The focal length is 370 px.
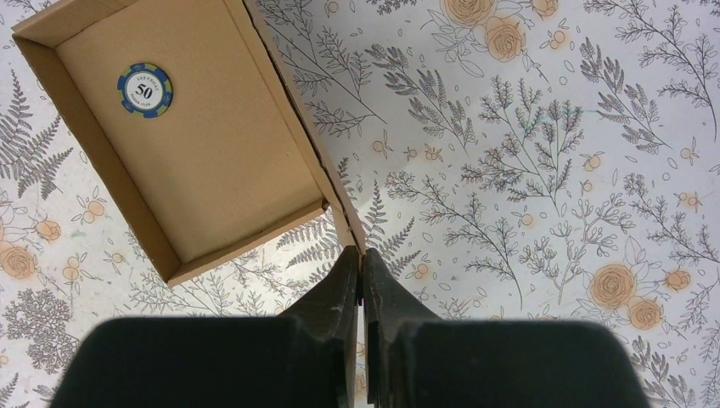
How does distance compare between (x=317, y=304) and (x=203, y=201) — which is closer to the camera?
(x=317, y=304)

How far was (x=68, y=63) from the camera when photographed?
0.268 metres

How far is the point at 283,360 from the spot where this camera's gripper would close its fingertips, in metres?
0.118

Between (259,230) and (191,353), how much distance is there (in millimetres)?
268

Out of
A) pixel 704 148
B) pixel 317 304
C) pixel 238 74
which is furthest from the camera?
pixel 704 148

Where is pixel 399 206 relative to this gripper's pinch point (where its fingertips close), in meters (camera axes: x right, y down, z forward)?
(0.030, -0.020, 0.147)

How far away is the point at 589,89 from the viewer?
283mm

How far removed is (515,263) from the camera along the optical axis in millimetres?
305

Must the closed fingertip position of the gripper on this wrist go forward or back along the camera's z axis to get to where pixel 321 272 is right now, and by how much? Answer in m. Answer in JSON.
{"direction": "forward", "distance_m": 0.155}

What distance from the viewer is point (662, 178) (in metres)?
0.295

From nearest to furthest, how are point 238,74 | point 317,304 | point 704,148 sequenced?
1. point 317,304
2. point 238,74
3. point 704,148

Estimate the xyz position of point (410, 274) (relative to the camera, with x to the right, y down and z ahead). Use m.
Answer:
(0.039, 0.055, 0.306)

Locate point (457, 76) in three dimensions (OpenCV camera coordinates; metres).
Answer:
(0.072, -0.101, 0.280)

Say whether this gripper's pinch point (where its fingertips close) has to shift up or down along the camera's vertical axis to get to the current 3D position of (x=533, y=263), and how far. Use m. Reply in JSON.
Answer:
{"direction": "down", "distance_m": 0.028}

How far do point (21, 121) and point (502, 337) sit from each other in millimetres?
381

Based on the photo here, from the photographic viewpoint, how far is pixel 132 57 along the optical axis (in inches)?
10.51

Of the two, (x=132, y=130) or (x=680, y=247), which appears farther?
(x=680, y=247)

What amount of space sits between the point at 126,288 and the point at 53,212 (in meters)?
0.083

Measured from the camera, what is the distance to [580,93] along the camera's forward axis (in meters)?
0.283

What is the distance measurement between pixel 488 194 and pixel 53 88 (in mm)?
329

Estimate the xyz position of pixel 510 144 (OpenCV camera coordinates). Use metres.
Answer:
(0.116, -0.050, 0.289)

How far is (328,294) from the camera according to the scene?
9.2 centimetres

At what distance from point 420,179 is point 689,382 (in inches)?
12.02

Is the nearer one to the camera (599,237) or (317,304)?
(317,304)

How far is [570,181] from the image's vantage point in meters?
0.294

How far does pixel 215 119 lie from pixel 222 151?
0.024 m

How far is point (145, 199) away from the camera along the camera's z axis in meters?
0.286
